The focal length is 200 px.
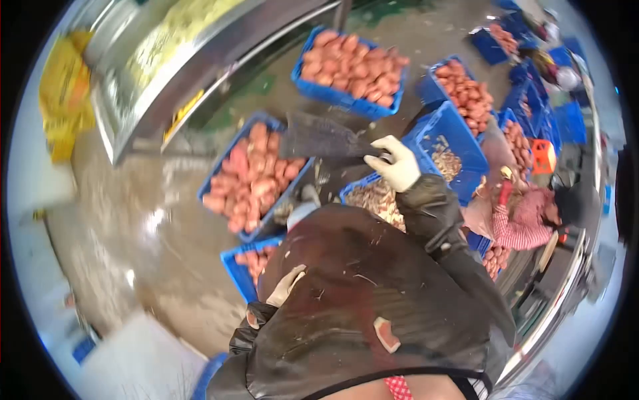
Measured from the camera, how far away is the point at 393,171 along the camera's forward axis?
34.6 cm

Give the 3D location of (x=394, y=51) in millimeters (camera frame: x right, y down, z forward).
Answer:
(422, -827, 890)

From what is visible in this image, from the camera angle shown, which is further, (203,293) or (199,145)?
(203,293)

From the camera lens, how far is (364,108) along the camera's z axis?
3.324 feet

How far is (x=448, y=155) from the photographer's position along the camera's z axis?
4.216 feet

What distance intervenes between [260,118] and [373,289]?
0.899 meters

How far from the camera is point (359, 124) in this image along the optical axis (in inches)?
49.26

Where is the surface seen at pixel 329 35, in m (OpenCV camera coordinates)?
(0.048, -0.877, 0.860)

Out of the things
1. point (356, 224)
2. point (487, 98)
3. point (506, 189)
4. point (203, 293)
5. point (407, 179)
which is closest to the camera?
point (407, 179)

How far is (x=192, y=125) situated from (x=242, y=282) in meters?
1.097

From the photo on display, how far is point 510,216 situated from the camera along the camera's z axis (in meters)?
0.791

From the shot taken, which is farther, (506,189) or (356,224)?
(506,189)

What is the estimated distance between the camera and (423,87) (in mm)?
1179

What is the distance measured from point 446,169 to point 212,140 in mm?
1657

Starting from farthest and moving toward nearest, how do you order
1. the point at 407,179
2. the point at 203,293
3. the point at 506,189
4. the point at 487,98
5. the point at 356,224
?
the point at 203,293 > the point at 487,98 > the point at 506,189 > the point at 356,224 > the point at 407,179

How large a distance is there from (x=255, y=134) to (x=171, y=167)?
0.815m

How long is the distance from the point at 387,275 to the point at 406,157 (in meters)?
0.213

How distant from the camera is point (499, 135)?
0.953 m

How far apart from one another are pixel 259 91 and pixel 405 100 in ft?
3.300

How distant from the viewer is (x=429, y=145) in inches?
48.65

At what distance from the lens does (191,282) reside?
134.6cm

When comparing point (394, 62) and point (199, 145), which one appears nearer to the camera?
point (394, 62)

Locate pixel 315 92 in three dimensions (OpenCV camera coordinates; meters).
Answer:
(-0.031, -0.575, 1.033)
